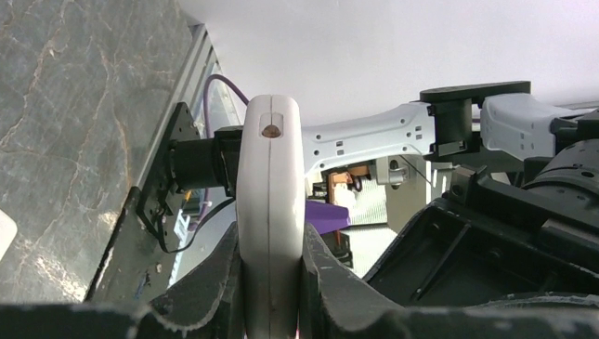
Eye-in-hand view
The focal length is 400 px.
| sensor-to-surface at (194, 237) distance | 21.5 inches |
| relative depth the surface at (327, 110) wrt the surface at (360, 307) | 29.4 inches |
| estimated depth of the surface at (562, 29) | 27.2 inches |
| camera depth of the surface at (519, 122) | 15.6 inches |
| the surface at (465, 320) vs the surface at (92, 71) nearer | The surface at (465, 320) |
